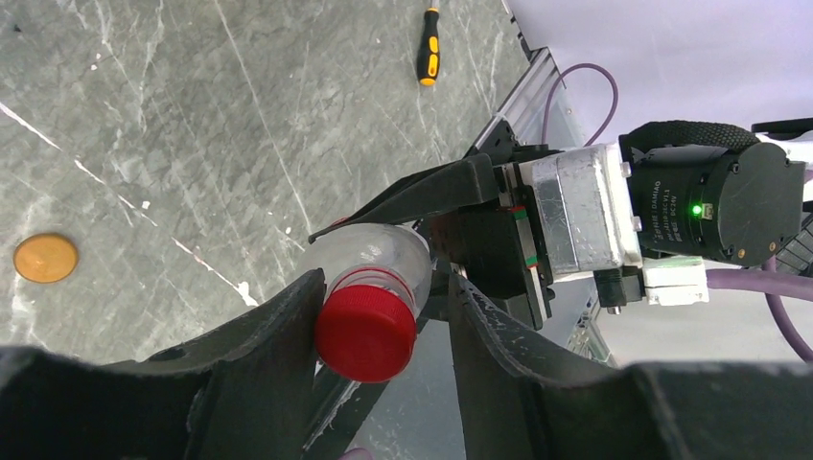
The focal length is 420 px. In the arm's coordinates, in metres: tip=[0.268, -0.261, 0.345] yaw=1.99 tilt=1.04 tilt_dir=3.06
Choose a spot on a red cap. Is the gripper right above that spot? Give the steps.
Red cap: pixel (365, 323)
Spot straight below the gripper: (186, 241)
Offset right in the image ≈ -0.020 m (measured in the arm's xy plane; from this camera angle, the point appears right of the landing spot)
Offset up in the image ≈ -0.010 m
Image right, in the arm's axes = (cos(yaw), sin(yaw)) = (cos(1.99), sin(1.99)) = (-0.407, 0.913)
Image up, in the arm's axes = (-sin(yaw), cos(yaw)) = (-0.913, -0.407)
Move = offset right · image right + offset up · image up = -0.020 · (-0.407, 0.913) + (-0.010) · (-0.913, -0.407) = (0.017, -0.014) m
Target = tip + move = (0.268, -0.261) + (0.017, -0.014) = (0.285, -0.275) m
Distance to move = √(0.017² + (-0.014)²) = 0.022 m
Lined up (within 0.02 m)? 0.022 ≥ 0.02, so no
